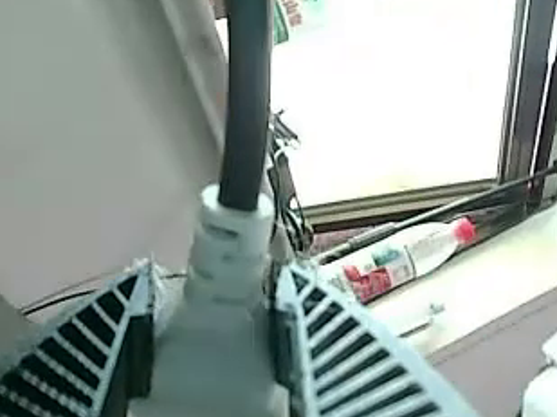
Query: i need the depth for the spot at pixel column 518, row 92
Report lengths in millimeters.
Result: The spot at pixel column 518, row 92 sits about 1386 mm away.
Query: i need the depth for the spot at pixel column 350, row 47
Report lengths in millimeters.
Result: The spot at pixel column 350, row 47 sits about 1178 mm away.
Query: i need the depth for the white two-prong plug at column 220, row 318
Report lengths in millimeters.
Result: The white two-prong plug at column 220, row 318 sits about 132 mm away.
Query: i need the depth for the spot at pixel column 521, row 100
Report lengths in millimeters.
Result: The spot at pixel column 521, row 100 sits about 1409 mm away.
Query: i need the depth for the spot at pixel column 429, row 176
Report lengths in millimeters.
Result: The spot at pixel column 429, row 176 sits about 1516 mm away.
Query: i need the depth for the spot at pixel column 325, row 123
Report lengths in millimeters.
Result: The spot at pixel column 325, row 123 sits about 1287 mm away.
